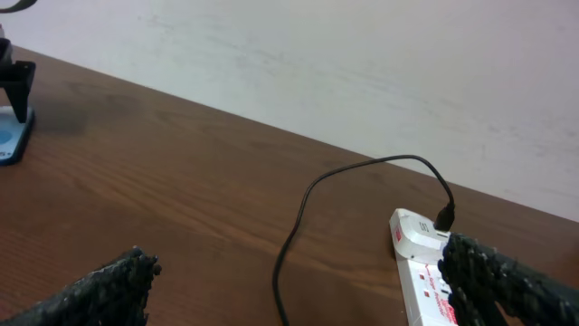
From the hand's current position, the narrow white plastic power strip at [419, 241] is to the right.
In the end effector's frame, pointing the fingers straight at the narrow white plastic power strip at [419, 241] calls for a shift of 5.6 in to the right and 5.5 in down.
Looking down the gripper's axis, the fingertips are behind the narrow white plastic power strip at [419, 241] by 7.2 in.
